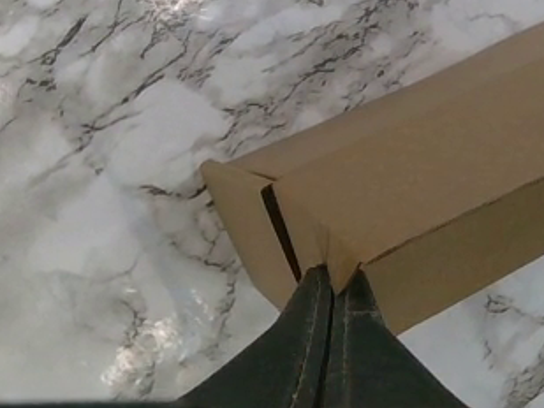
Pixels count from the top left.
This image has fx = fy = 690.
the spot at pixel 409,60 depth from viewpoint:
26.9 cm
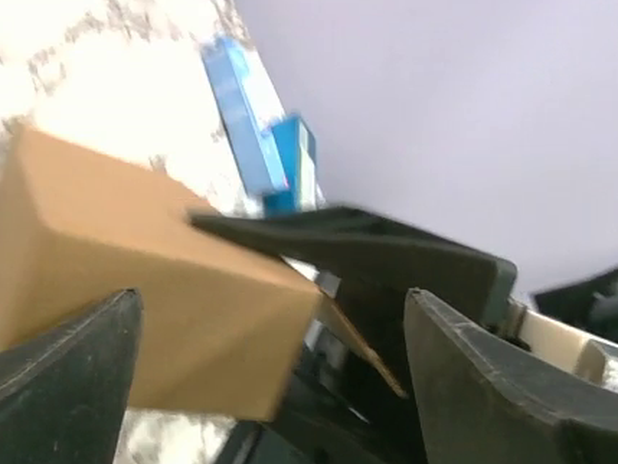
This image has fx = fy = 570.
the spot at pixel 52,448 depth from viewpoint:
9.4 cm
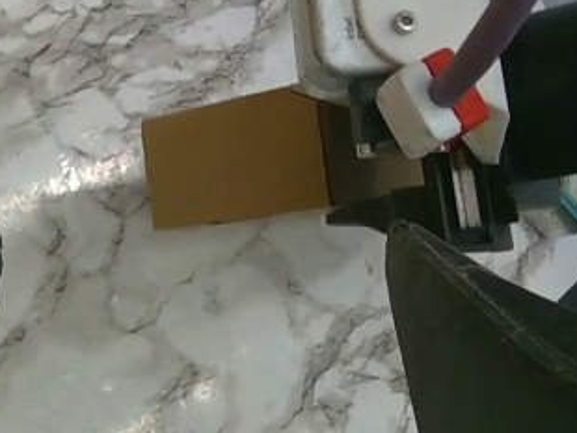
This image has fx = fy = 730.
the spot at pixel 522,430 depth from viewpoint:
8.9 cm
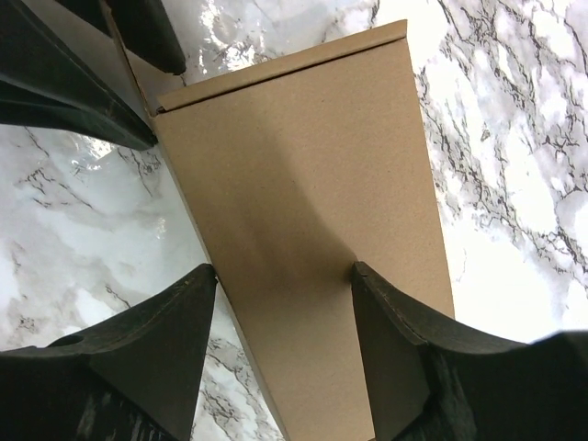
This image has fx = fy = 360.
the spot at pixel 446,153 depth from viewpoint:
19.8 cm
